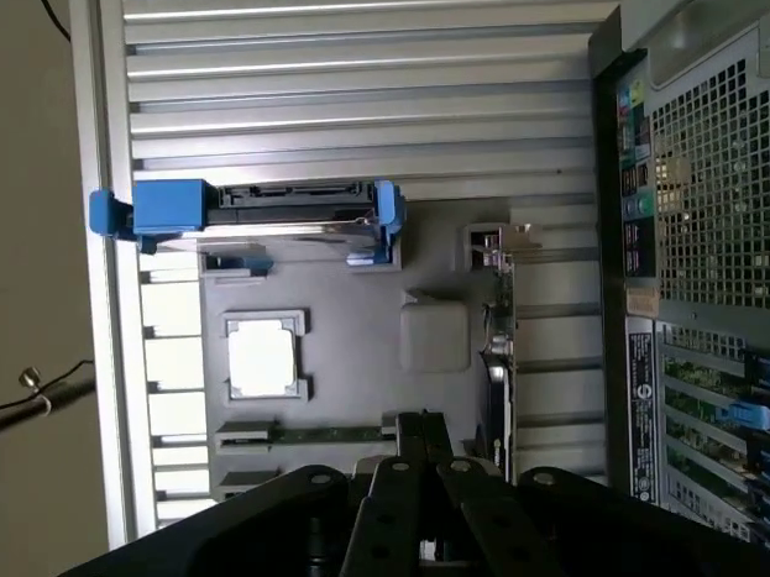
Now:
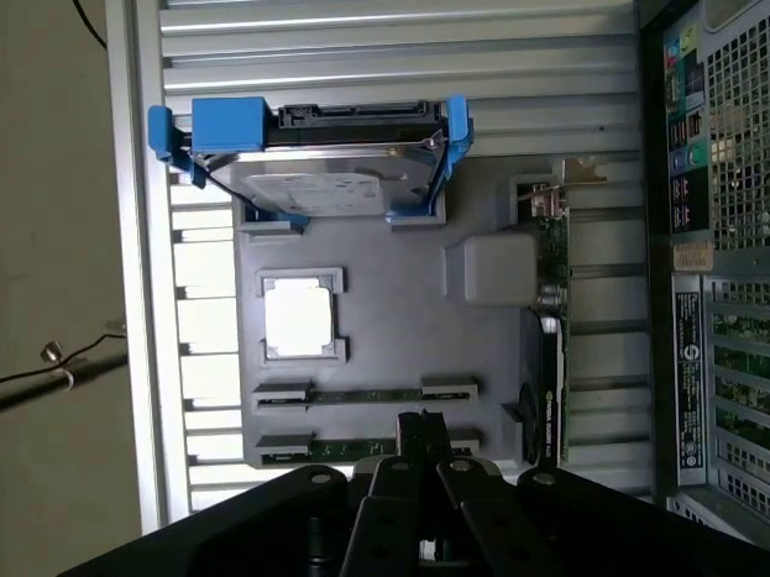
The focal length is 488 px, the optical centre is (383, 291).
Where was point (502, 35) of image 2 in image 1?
[461, 80]
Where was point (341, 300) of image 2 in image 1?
[304, 342]
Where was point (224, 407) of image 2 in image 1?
[191, 442]
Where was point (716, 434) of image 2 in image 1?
[667, 471]
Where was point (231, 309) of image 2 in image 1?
[197, 348]
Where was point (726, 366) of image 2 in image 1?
[676, 407]
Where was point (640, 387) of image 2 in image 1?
[595, 423]
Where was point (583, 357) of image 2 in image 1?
[539, 394]
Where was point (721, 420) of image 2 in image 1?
[671, 459]
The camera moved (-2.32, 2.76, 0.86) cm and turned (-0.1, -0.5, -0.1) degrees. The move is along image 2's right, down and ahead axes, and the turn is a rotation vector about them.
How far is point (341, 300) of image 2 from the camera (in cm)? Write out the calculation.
In image 1: (304, 342)
Lens distortion: small
Without the rotation = (304, 342) rotated by (0.1, 0.5, 0.1) degrees = (308, 341)
Parallax in y = 341 - 300 = 41 px
Pixels from centre = 341 - 291 = 50 px
Depth = (focal length * move down - pixels from centre * move ahead) / parallax = (488 * 2.76 - 50 * 0.86) / 41 = (1346.88 - 43) / 41 = 1303.88 / 41 = 31.8 cm
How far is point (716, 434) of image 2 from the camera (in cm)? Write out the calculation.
In image 1: (667, 471)
Lens distortion: small
Without the rotation = (667, 471) rotated by (0.1, 0.5, 0.1) degrees = (672, 471)
Parallax in x = 672 - 716 = -44 px
Pixels from centre = 672 - 383 = 289 px
Depth = (focal length * move right - pixels from centre * move ahead) / parallax = (488 * (-2.32) - 289 * 0.86) / (-44) = (-1132.16 - 248.54) / (-44) = -1380.7 / (-44) = 31.4 cm
